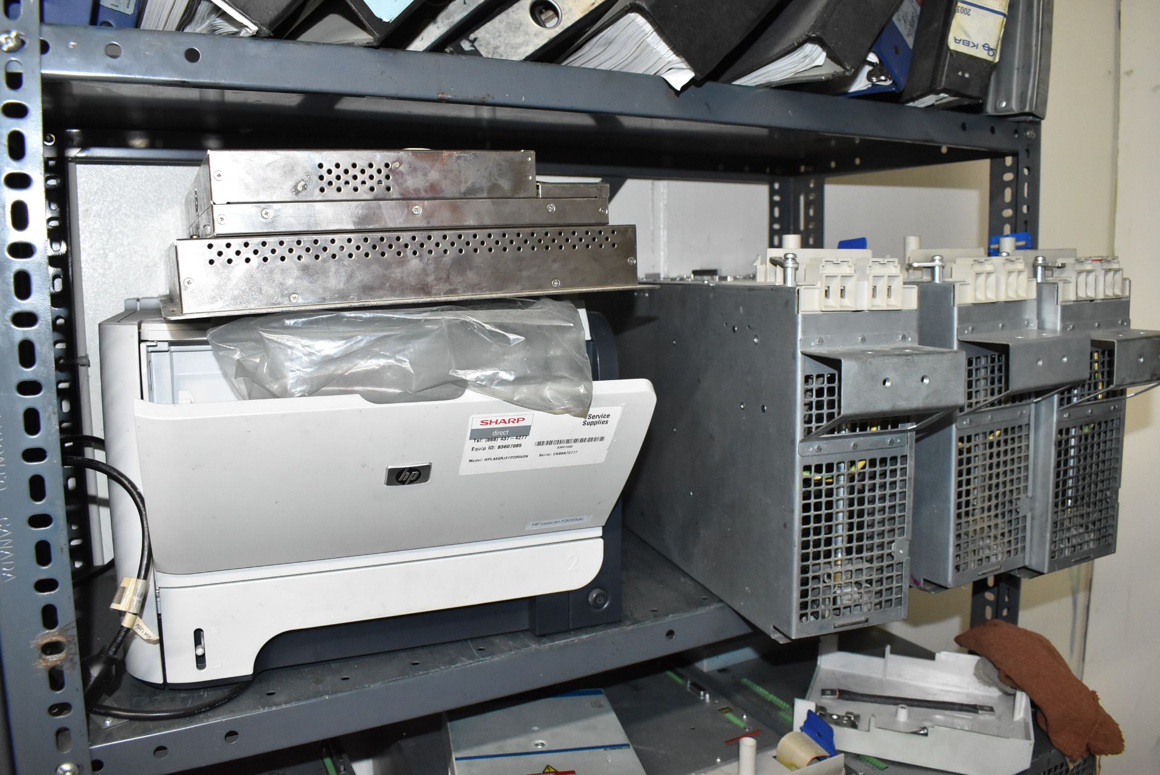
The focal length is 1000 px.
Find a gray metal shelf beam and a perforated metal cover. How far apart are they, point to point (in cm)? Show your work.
Gray metal shelf beam: at (480, 109), depth ≈ 82.5 cm
Perforated metal cover: at (396, 268), depth ≈ 69.9 cm
Difference in the image plane ≈ 15.4 cm
Depth difference = 82.5 - 69.9 = 12.6 cm
Total distance = √(difference in the image plane² + depth difference²) = √(15.4² + 12.6²) = 19.9 cm
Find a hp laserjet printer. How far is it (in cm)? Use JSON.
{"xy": [351, 511], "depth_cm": 71.3}
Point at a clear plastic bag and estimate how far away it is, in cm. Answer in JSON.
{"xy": [413, 354], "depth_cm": 69.2}
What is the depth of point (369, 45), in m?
0.68
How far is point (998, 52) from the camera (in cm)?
93.4
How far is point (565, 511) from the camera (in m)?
0.79
